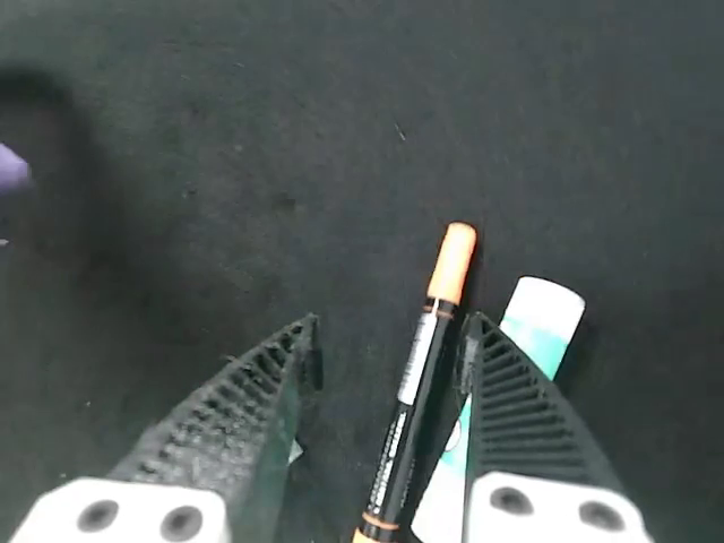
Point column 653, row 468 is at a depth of 15 cm.
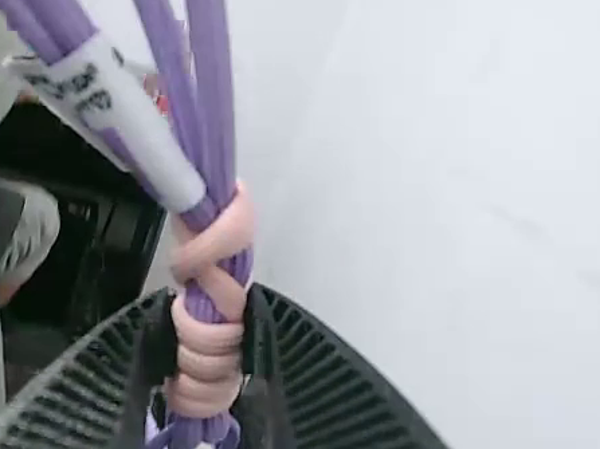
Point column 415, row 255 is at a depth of 86 cm.
